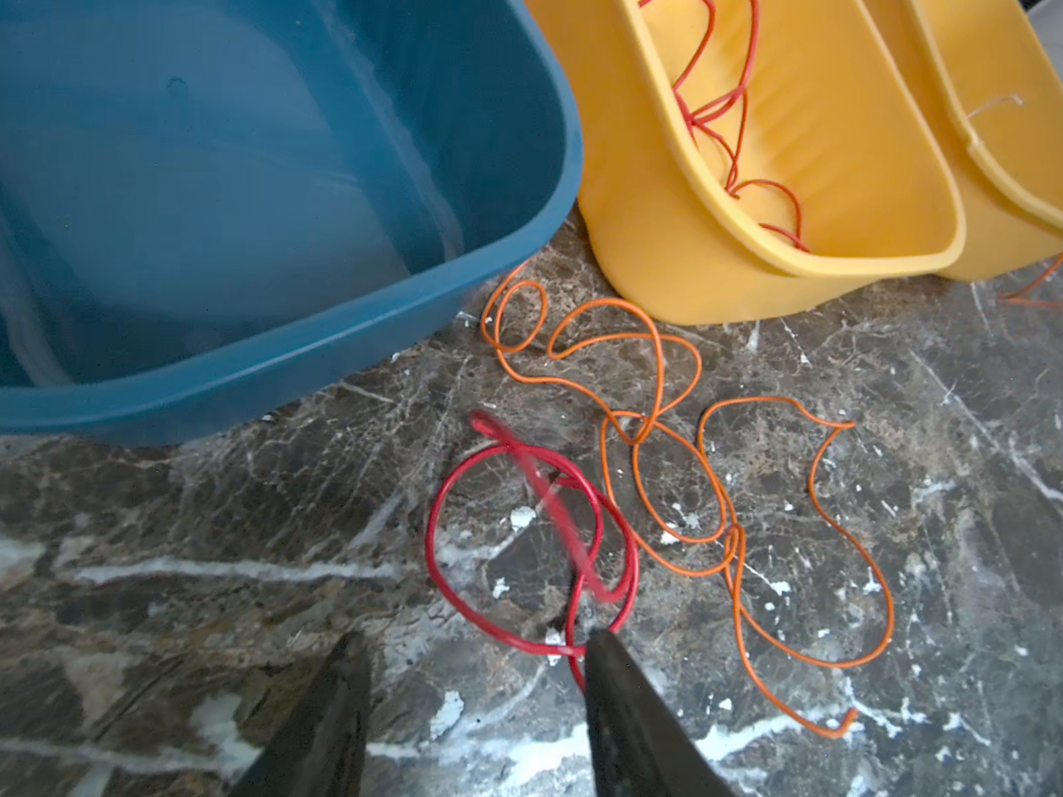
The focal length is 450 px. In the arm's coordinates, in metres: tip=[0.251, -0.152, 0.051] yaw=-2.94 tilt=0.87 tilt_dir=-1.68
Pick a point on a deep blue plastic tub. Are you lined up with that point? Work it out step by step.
Deep blue plastic tub: pixel (169, 205)
Where the gripper would land if lowered vertically: (419, 638)
Gap right in the picture ≈ -0.085 m
Gap up in the picture ≈ 0.119 m
Picture right, in the arm's axes = (cos(yaw), sin(yaw)) = (cos(-2.94), sin(-2.94)) = (-0.980, -0.200)
Picture up, in the arm's axes = (-sin(yaw), cos(yaw)) = (0.200, -0.980)
Move = gap right × picture right + gap up × picture up = -0.085 × (-0.980, -0.200) + 0.119 × (0.200, -0.980) = (0.107, -0.100) m
New position = tip + move = (0.251, -0.152) + (0.107, -0.100) = (0.358, -0.252) m
Distance to move = √(0.107² + (-0.100)²) = 0.146 m
Lined up (within 0.02 m)? 0.146 ≥ 0.02, so no
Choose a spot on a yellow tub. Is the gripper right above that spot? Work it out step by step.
Yellow tub: pixel (838, 132)
Where the gripper would land if lowered vertically: (419, 638)
Gap right in the picture ≈ 0.199 m
Gap up in the picture ≈ 0.213 m
Picture right, in the arm's axes = (cos(yaw), sin(yaw)) = (cos(-2.94), sin(-2.94)) = (-0.980, -0.200)
Picture up, in the arm's axes = (-sin(yaw), cos(yaw)) = (0.200, -0.980)
Move = gap right × picture right + gap up × picture up = 0.199 × (-0.980, -0.200) + 0.213 × (0.200, -0.980) = (-0.152, -0.249) m
New position = tip + move = (0.251, -0.152) + (-0.152, -0.249) = (0.099, -0.401) m
Distance to move = √((-0.152)² + (-0.249)²) = 0.292 m
Lined up (within 0.02 m)? 0.292 ≥ 0.02, so no
